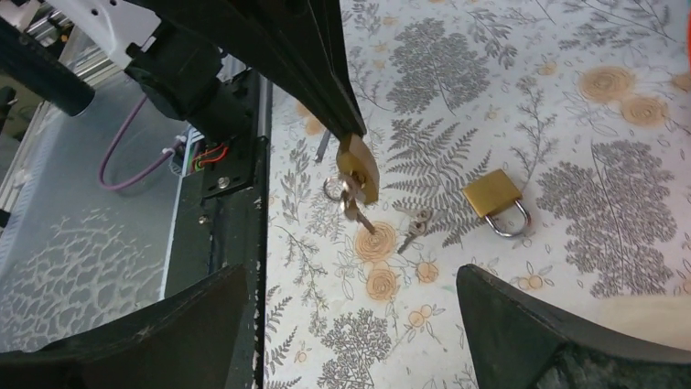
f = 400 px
how far sideways is the small key at (418, 226) from the tool tip
Use mm. No need to be exact. Positive means right. -> +57
how far sideways is the beige garment at (687, 322) from the tool tip
Use mm. No need to be exact. Use signs: + is right. -> +167
Is the small key at (418, 226) still farther away than 70 millimeters along the line the tool tip is pointing? Write 1 for yes and 0 for no. -> 1
What's the camera's distance to the beige garment at (687, 322) (mm)? No need to be exact. -> 194
